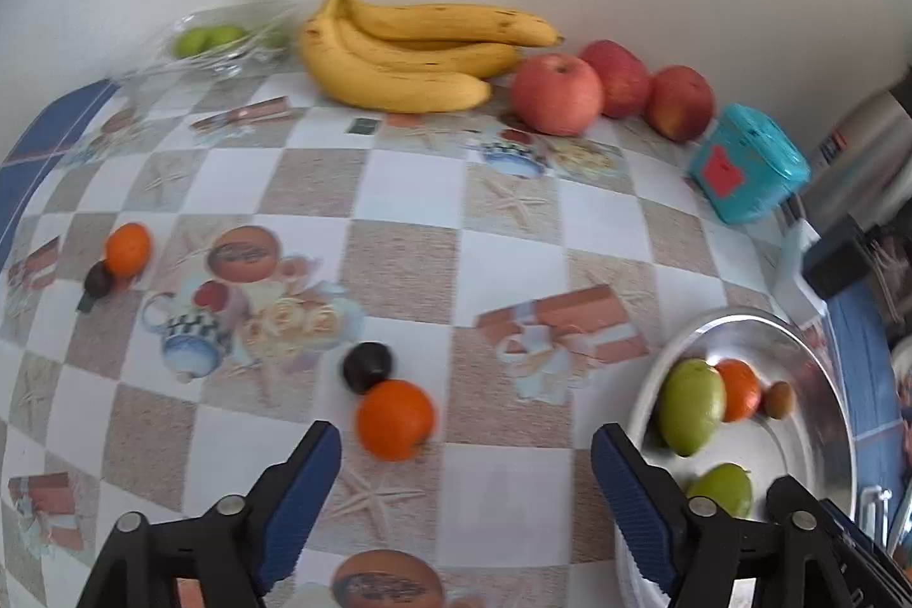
Could a parallel gripper set to 1.9 cm close around the orange at pixel (393,412)?
No
Can you tell how far the green apple at pixel (690,404) is from the camera? Answer in cm. No need to be exact.
17 cm
How far is the dark round fruit at pixel (368,360) from the green apple at pixel (690,404)? Answer in cm. No need to be exact.
16 cm
